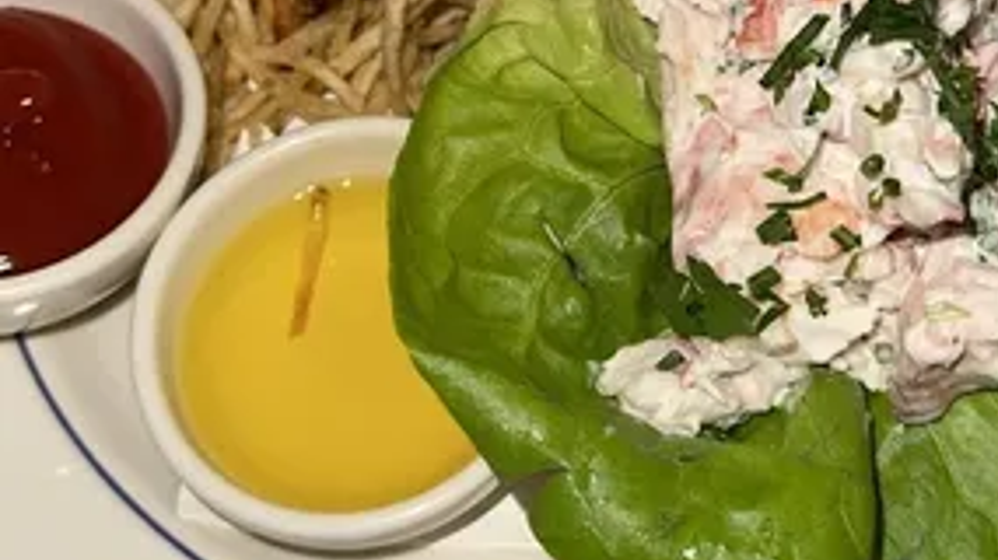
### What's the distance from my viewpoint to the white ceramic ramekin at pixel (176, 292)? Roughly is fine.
Its depth is about 54 centimeters.

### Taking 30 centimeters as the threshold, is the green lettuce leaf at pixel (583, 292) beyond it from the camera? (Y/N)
Y

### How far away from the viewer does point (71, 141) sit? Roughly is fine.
Around 55 centimeters.

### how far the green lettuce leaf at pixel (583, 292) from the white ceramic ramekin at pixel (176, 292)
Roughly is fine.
My estimate is 7 centimeters.

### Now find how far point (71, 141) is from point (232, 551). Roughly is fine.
Roughly 8 centimeters.

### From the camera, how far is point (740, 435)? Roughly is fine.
About 51 centimeters from the camera.

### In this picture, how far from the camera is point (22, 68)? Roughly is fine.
Its depth is about 55 centimeters.

